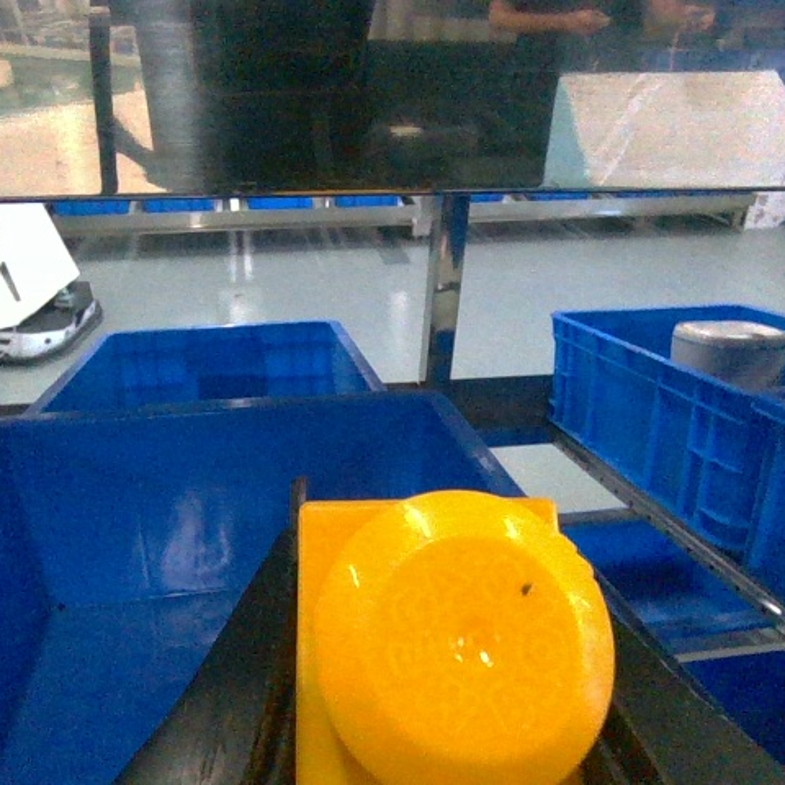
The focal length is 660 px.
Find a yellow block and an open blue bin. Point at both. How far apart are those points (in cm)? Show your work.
Yellow block: at (462, 646), depth ~ 6.3 cm
Open blue bin: at (53, 540), depth ~ 54.6 cm
Gap in the image plane ~ 27.0 cm
Depth gap = 54.6 - 6.3 = 48.3 cm
Straight-line distance = sqrt(gap in the image plane**2 + depth gap**2) = sqrt(27.0**2 + 48.3**2) = 55.3 cm
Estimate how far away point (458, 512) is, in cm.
6.9
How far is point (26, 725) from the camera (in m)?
0.46
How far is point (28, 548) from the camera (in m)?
0.53
